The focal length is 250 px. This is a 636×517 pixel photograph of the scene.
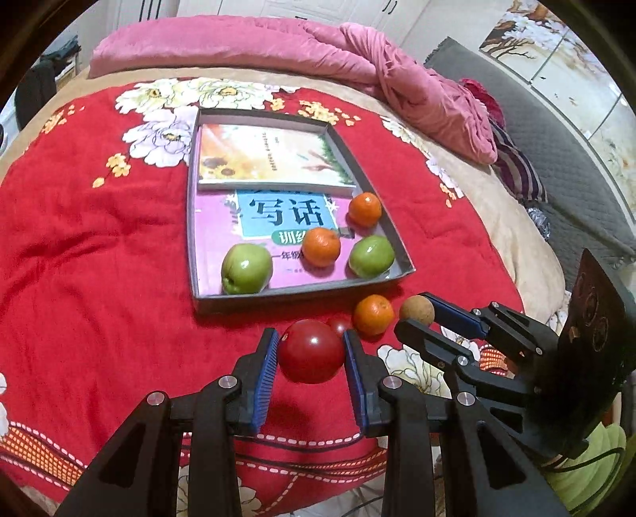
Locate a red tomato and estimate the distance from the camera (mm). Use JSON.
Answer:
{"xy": [311, 351], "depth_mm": 103}

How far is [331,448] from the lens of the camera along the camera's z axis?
0.574 ft

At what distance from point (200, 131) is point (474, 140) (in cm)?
84.9

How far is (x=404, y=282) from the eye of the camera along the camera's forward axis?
0.940 ft

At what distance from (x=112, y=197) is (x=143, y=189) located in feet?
0.125

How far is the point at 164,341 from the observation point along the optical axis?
0.162 metres

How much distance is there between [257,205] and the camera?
0.857 ft

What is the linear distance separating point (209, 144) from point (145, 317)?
0.235 meters

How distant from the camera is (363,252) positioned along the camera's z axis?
241mm

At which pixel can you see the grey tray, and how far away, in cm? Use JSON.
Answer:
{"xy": [301, 292], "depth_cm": 19.8}

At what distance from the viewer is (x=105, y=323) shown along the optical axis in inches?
5.64

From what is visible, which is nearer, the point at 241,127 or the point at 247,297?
the point at 247,297

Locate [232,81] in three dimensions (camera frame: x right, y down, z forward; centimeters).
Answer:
(-17.0, -40.0, 38.0)

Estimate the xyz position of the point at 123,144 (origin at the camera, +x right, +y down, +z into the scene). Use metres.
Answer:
(-0.256, -0.173, 0.222)

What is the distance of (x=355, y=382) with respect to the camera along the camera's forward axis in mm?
83

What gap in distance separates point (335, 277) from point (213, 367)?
0.481ft

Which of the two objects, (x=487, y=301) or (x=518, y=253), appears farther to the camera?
(x=518, y=253)

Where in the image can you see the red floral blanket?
(99, 278)

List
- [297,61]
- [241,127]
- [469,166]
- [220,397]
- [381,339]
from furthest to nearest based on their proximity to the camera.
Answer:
[469,166]
[297,61]
[241,127]
[381,339]
[220,397]

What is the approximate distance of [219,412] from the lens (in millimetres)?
62
